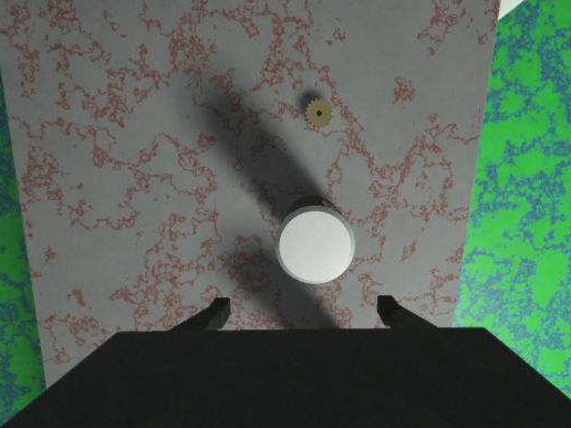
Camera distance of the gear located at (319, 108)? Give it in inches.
About 13.4 in
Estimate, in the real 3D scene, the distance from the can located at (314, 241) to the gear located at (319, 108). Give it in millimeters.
About 164 mm
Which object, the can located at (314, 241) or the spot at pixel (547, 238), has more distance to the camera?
The spot at pixel (547, 238)
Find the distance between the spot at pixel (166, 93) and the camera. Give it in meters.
About 0.363 m
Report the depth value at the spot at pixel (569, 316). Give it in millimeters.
About 970 mm
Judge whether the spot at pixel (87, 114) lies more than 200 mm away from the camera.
Yes
